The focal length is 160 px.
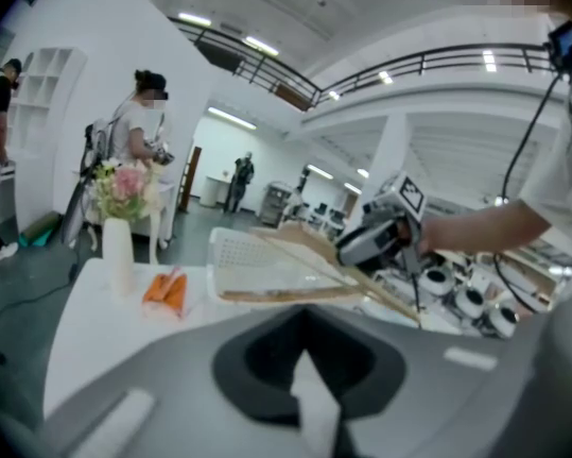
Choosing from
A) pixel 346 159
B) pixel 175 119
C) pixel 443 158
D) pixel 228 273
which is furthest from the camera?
pixel 346 159

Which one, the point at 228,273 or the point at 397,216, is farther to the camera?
the point at 228,273

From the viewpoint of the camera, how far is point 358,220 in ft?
5.13

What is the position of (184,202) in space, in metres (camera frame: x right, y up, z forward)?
(-1.976, 0.502, 2.834)

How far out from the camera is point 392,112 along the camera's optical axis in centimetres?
130.0

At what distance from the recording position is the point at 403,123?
3.891ft

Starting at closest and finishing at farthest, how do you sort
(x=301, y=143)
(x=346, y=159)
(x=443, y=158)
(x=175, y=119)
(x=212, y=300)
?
(x=212, y=300) → (x=175, y=119) → (x=443, y=158) → (x=346, y=159) → (x=301, y=143)

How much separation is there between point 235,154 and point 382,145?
3.39 meters

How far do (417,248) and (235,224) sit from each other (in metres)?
3.40

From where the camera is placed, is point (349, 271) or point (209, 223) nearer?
point (349, 271)

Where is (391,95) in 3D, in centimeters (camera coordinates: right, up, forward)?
(118.4, 157.5, 128.0)

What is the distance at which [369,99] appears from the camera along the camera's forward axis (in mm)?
1548

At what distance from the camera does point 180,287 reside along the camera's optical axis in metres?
0.39

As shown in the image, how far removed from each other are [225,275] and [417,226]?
18.73 inches

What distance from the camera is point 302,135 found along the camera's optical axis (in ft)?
10.77

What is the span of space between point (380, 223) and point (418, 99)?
1926mm

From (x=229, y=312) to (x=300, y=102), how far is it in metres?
4.14

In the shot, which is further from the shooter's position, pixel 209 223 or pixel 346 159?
pixel 346 159

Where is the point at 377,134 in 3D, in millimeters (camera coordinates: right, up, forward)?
(1564, 1667, 2265)

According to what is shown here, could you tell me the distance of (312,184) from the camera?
17.000ft

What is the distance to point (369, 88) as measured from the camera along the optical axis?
1497 mm

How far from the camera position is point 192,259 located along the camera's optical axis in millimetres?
1730

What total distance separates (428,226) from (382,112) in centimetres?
202.9
